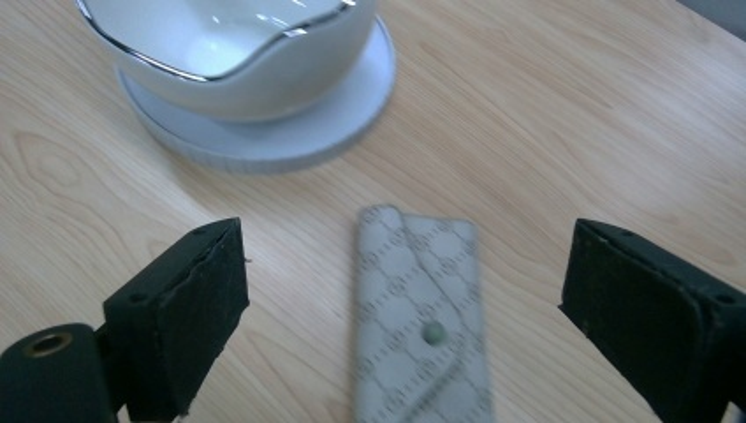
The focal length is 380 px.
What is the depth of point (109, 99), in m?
0.22
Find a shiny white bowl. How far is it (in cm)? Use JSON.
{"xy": [180, 50], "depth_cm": 22.4}
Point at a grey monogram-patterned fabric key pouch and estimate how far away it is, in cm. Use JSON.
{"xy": [423, 372], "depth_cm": 16.2}
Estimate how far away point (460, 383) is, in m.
0.17
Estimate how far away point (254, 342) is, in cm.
17.9
